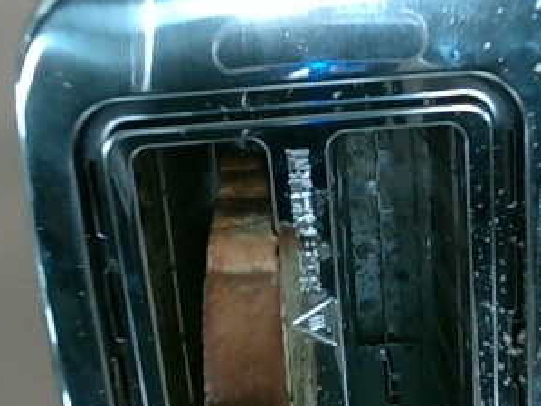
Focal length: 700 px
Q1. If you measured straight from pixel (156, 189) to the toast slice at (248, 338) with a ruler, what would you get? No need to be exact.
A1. 6 centimetres

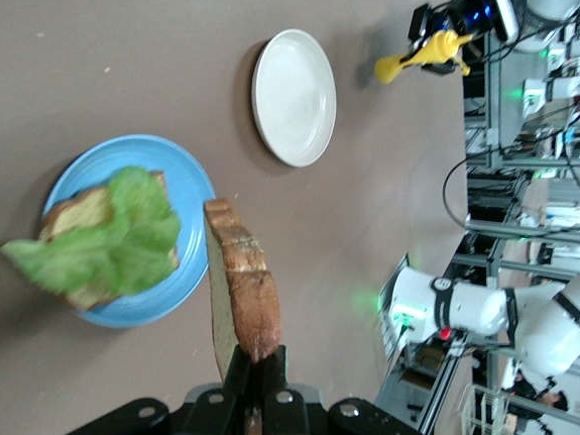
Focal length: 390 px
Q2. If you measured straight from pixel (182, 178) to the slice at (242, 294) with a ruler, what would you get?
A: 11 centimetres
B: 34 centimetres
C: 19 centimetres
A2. B: 34 centimetres

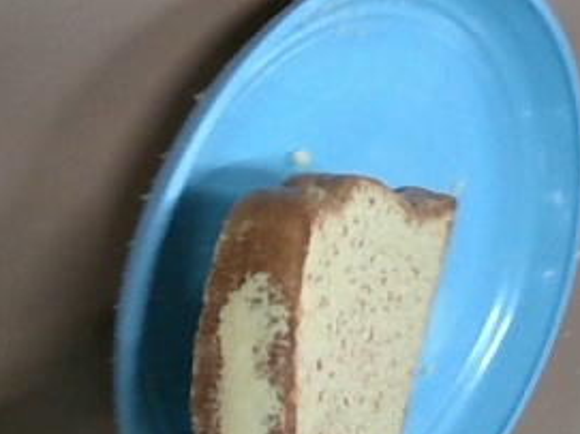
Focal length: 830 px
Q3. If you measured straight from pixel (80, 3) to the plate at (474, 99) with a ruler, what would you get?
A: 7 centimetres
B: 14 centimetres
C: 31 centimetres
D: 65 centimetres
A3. B: 14 centimetres

